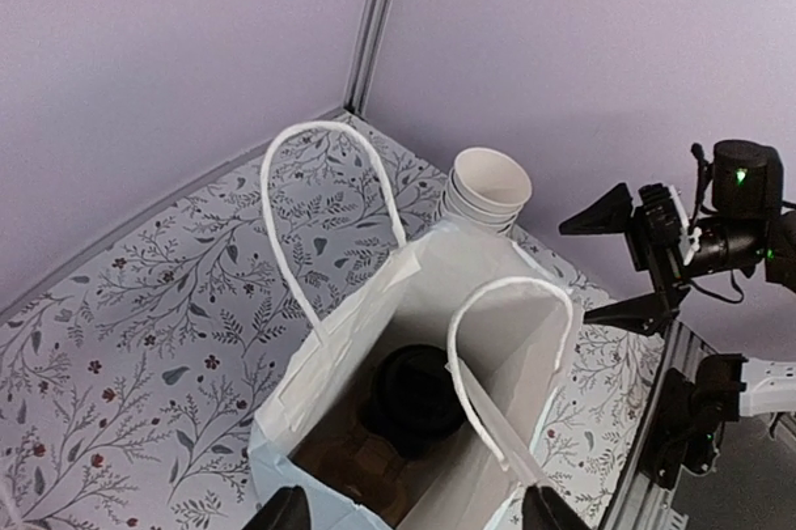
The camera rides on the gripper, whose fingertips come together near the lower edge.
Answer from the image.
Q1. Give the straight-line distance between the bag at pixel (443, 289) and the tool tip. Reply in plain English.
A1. Close to 27.6 centimeters.

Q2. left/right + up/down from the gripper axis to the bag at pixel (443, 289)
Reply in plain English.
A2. It's 2.2 centimeters to the right and 7.5 centimeters down.

